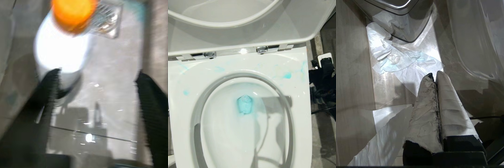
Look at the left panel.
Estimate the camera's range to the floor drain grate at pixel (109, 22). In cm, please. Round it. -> 43
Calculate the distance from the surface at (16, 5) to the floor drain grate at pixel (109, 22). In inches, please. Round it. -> 9
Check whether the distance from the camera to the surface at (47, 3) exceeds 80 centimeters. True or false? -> false
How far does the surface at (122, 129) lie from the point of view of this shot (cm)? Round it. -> 37
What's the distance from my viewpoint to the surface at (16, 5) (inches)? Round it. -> 15
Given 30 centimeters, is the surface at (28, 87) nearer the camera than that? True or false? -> false
